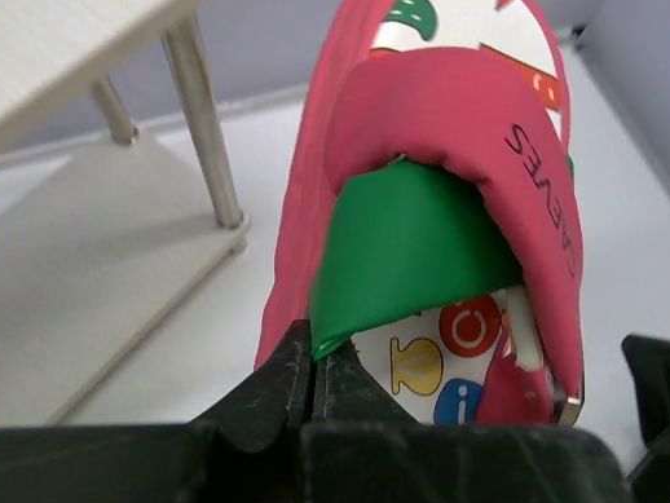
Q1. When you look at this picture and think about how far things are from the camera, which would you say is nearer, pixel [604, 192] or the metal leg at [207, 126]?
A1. the metal leg at [207, 126]

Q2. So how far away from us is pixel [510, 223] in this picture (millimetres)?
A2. around 117 millimeters

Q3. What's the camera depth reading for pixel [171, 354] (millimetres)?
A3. around 531 millimeters

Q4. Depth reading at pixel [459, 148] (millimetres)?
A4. around 118 millimeters

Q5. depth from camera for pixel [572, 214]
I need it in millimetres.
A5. around 137 millimeters

